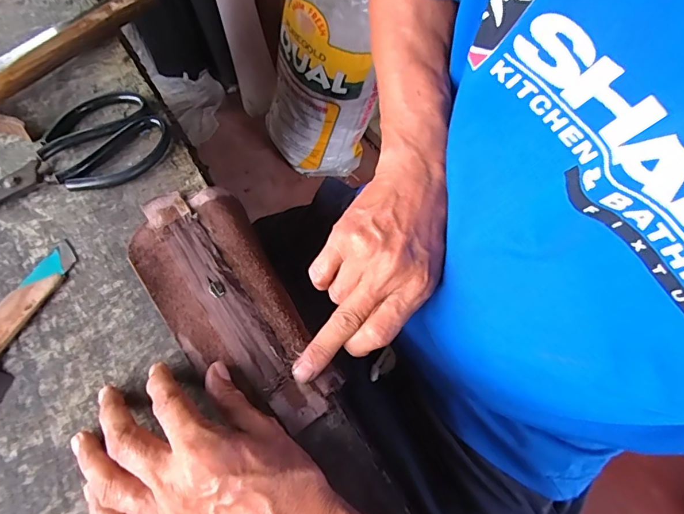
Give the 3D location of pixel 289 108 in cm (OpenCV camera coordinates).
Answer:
(-14.7, -41.1, 122.2)

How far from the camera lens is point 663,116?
206 mm

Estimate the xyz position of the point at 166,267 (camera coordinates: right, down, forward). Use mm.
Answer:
(-134, 8, 332)

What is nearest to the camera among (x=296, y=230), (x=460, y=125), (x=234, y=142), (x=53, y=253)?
(x=460, y=125)

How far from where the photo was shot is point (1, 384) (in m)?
0.28

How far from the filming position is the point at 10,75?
1.274 feet

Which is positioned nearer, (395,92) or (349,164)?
(395,92)

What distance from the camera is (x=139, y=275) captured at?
12.66 inches

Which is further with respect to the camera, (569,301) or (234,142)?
(234,142)

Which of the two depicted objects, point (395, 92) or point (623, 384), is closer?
point (623, 384)

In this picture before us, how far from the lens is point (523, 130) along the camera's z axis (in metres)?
0.27

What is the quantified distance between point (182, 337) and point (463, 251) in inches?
7.87

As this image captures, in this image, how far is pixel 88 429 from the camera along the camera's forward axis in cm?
27.6

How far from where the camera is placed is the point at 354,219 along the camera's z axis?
1.000ft

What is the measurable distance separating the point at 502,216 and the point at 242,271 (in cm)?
18.3

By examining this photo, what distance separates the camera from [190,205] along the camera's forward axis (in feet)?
1.18

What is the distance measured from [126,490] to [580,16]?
1.076ft

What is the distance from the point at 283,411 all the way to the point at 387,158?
18.9 cm

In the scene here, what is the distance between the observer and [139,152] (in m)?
0.39

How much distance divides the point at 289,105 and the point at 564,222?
107.2 centimetres

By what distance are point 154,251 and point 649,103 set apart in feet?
1.03

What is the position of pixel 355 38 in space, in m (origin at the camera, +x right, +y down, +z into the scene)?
(0.027, -0.480, 0.978)

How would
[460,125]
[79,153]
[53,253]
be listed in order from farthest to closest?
[79,153], [53,253], [460,125]
